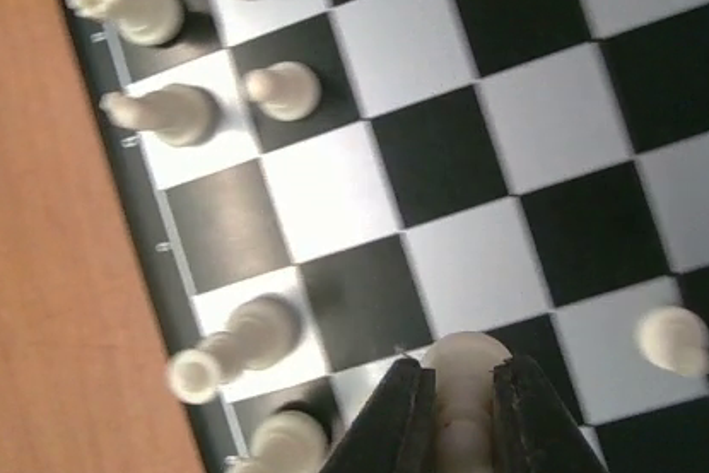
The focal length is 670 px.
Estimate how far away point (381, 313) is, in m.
0.181
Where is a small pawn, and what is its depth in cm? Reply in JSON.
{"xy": [672, 338], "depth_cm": 16.4}
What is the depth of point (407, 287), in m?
0.180
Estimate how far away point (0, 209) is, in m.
0.216
